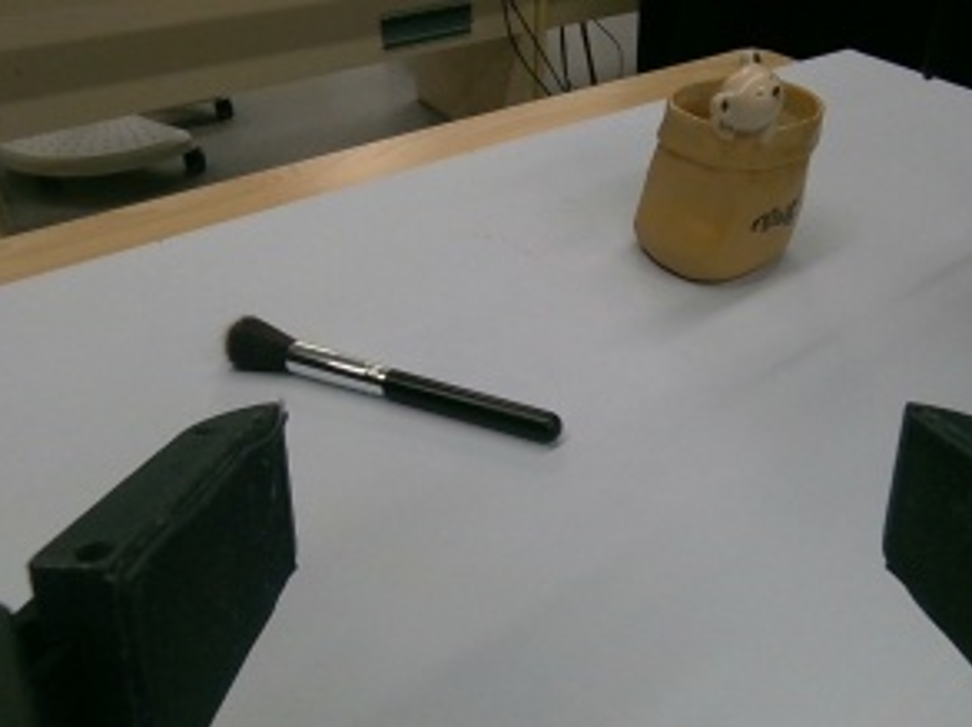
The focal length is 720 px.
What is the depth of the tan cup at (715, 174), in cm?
35.1
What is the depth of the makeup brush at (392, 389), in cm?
30.6
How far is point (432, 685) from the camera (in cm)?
20.8
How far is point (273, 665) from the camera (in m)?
0.21
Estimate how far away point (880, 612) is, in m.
0.23
